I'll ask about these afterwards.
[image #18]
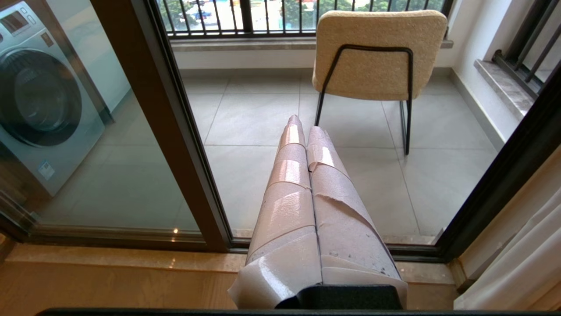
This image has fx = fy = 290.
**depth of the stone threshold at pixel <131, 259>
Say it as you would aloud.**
one hundred twenty-nine centimetres

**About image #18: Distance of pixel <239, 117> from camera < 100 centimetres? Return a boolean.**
false

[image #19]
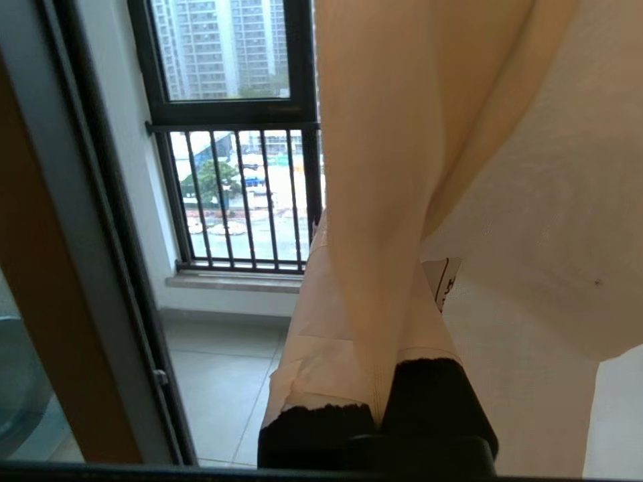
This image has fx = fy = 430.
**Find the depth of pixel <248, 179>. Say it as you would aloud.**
two hundred twenty-one centimetres

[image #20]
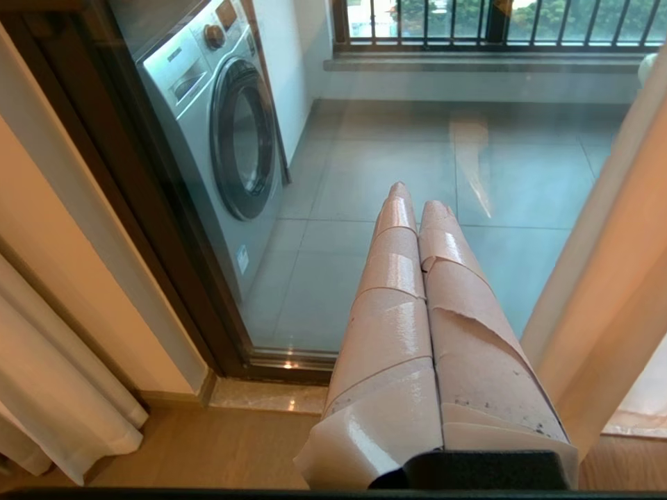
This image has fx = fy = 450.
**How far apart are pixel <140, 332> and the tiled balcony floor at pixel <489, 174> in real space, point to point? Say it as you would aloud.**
eighty-seven centimetres

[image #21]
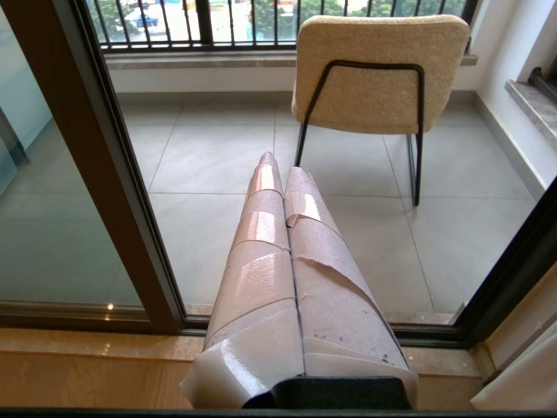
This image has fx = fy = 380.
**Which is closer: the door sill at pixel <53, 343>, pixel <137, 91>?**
the door sill at pixel <53, 343>

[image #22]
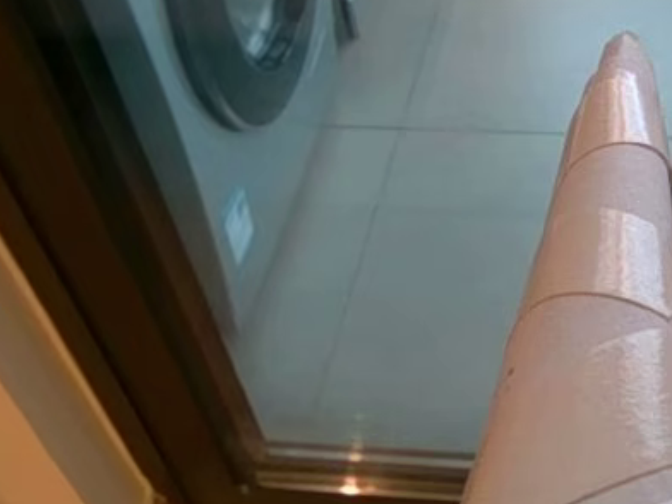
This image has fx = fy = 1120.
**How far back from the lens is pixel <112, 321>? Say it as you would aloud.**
one hundred sixteen centimetres

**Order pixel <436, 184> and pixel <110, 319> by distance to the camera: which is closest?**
pixel <436, 184>

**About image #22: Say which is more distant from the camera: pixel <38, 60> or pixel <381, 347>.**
pixel <381, 347>

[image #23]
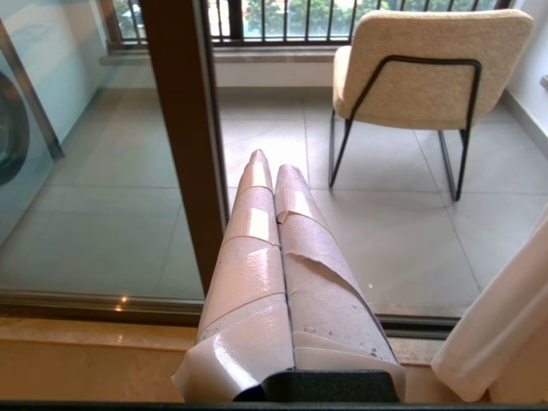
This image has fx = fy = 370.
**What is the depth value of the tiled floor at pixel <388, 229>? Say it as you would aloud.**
one hundred sixty-five centimetres

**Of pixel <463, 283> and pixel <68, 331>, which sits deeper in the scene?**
pixel <463, 283>

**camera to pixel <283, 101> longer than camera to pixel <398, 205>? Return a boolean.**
true

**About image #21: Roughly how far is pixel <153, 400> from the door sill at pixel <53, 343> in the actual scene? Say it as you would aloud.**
forty-three centimetres

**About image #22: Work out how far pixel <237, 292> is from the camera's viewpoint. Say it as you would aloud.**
one hundred fourteen centimetres

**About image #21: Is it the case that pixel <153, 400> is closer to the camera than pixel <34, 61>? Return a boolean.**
false

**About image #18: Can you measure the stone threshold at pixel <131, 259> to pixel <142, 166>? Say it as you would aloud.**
sixty centimetres

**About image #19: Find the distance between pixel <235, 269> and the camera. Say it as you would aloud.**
two hundred forty-five centimetres

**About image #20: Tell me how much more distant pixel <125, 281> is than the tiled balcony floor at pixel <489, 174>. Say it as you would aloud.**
twenty-five centimetres

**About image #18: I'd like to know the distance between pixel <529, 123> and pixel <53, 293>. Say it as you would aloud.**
one hundred eighty-three centimetres

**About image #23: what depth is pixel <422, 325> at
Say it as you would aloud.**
one hundred thirty-two centimetres

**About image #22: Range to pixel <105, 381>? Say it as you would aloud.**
one hundred twenty-four centimetres

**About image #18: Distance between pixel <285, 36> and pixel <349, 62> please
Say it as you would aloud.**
one hundred eleven centimetres

